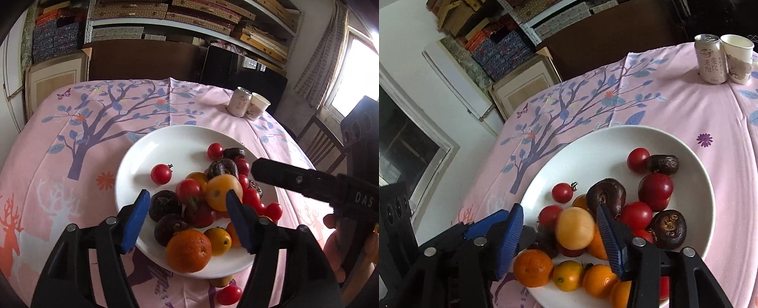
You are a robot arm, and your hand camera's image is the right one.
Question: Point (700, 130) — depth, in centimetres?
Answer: roughly 21.2cm

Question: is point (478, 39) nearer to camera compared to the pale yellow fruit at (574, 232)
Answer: no

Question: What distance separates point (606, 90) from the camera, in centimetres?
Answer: roughly 41.7cm

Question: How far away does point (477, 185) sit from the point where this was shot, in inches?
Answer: roughly 17.7in

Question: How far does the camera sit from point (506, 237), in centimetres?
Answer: roughly 7.7cm

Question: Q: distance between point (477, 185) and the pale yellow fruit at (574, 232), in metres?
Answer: roughly 0.398m

